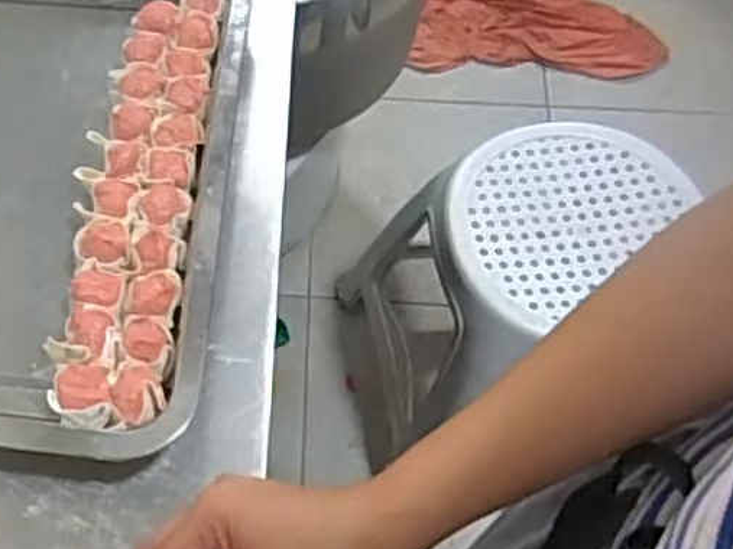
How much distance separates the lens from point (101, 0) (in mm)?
646

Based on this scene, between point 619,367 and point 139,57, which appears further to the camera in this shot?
point 139,57

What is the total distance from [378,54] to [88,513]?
776 millimetres

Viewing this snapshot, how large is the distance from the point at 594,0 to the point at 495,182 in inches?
34.66

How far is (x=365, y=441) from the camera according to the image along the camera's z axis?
137.2 cm

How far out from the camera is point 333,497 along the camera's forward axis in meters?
0.410

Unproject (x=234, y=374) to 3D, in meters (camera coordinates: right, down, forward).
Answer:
(-0.077, 0.057, 0.524)

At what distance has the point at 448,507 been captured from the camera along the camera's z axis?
403 mm

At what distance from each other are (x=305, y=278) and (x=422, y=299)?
181 millimetres

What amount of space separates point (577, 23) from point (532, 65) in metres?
0.118

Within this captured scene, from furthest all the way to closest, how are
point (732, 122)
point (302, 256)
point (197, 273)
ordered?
point (732, 122), point (302, 256), point (197, 273)

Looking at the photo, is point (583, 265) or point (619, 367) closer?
point (619, 367)

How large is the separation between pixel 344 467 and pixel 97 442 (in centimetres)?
91.7

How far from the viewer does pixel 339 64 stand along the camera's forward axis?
1086mm

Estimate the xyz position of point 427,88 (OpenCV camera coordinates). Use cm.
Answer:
(9.7, -33.0, 165.0)

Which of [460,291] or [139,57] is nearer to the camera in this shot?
[139,57]

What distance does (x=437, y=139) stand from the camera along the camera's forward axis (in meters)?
1.615

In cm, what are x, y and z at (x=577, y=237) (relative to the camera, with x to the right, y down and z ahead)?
(20.8, -4.1, 101.1)

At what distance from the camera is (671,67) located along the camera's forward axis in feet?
5.591

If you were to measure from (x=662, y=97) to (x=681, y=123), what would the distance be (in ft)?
0.201

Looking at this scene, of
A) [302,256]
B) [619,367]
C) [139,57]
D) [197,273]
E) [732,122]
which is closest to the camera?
[619,367]

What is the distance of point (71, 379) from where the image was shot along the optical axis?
472 mm

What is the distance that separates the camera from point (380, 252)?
1225 mm
